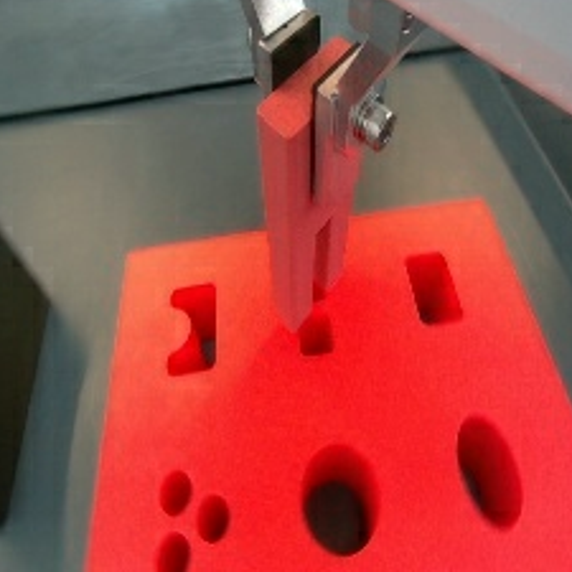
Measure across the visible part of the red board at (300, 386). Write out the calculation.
Actual size ≈ 22.8 cm
Edge pixels: (113, 386), (560, 386)
Apparent size = 560 − 113 = 447 px
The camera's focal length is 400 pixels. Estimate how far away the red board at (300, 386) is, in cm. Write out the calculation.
Distance from the camera = focal length × actual size ÷ apparent size = 400 × 22.8 ÷ 447 = 20.4 cm
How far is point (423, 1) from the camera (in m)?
0.07
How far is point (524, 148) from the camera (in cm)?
34.4
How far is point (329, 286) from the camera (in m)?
0.20
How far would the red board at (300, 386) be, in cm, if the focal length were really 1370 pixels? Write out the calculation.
Distance from the camera = focal length × actual size ÷ apparent size = 1370 × 22.8 ÷ 447 = 69.9 cm
